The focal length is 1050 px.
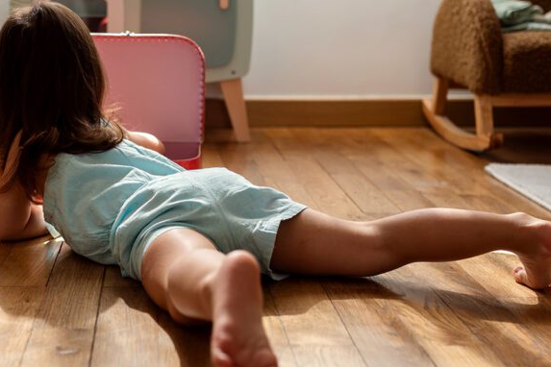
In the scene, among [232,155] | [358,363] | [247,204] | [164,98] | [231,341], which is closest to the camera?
[231,341]

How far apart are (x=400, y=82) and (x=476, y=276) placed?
1.86 meters

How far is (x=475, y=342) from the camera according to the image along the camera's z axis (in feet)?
4.23

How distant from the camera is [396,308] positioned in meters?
1.42

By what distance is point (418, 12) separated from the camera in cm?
335

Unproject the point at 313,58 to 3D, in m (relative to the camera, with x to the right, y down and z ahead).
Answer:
(0.12, -0.40, 3.35)

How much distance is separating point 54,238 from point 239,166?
86cm

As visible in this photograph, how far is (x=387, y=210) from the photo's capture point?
6.82ft

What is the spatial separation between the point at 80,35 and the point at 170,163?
239mm

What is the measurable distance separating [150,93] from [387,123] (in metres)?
1.35

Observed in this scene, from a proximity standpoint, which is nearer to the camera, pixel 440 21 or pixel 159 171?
pixel 159 171

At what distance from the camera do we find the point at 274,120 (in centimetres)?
332

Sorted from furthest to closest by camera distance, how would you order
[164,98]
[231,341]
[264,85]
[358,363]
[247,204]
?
[264,85], [164,98], [247,204], [358,363], [231,341]

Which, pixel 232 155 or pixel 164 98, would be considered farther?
pixel 232 155

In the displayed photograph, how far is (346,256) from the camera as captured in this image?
151 centimetres

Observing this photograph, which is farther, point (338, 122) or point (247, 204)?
point (338, 122)

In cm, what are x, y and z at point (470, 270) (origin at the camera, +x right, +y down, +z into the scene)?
(30, 13, 163)

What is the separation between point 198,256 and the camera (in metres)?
1.20

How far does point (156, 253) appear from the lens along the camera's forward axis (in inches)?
52.6

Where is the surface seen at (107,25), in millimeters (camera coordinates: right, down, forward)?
(-467, -439, 2898)

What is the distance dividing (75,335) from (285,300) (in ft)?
1.00

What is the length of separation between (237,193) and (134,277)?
8.0 inches

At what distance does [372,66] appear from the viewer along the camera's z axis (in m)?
3.38
